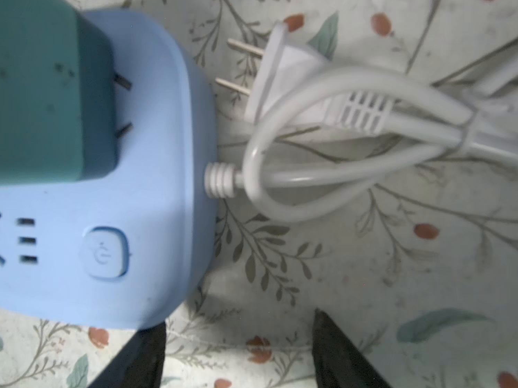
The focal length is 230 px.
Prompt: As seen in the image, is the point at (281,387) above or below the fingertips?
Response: The point at (281,387) appears below the fingertips in the image.

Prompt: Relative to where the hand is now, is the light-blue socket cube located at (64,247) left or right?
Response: I'm going with left.

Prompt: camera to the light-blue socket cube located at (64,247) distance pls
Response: Somewhere near 7.5 centimetres.

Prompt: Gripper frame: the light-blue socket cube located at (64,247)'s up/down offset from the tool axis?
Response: Jog 3.8 centimetres up.

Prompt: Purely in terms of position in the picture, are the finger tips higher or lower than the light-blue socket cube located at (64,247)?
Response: The finger tips are lower in the picture.

